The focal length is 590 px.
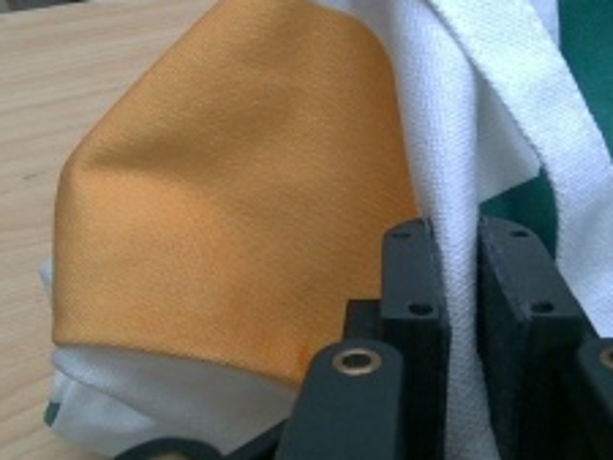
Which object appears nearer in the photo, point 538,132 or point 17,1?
point 538,132

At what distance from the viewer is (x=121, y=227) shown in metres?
0.155

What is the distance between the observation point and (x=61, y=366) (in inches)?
6.11

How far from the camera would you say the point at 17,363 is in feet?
0.869

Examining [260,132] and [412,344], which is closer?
[412,344]

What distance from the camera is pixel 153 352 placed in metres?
0.153

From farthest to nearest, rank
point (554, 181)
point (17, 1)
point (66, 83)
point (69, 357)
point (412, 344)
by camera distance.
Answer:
point (17, 1), point (66, 83), point (69, 357), point (554, 181), point (412, 344)

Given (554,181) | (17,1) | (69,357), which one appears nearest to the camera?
(554,181)

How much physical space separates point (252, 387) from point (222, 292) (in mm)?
29

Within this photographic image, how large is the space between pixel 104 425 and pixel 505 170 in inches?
6.36

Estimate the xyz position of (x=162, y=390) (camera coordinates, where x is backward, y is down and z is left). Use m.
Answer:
(-0.163, 0.042, 0.037)

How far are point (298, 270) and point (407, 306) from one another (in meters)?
0.083

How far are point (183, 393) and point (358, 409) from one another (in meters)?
0.113

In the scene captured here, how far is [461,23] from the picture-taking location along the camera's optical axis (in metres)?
0.096

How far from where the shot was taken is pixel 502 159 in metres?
0.104

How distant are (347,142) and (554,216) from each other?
62 mm

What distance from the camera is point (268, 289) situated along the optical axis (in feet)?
0.524

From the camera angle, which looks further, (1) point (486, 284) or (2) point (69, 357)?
(2) point (69, 357)

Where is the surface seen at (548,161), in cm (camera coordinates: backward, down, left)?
(-9.5, -1.2, -4.1)

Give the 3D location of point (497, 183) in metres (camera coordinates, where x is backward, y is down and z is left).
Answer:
(-0.107, -0.009, -0.036)

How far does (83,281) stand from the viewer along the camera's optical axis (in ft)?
0.503

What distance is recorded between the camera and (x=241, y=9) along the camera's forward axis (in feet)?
0.489

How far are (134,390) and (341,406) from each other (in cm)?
11.1
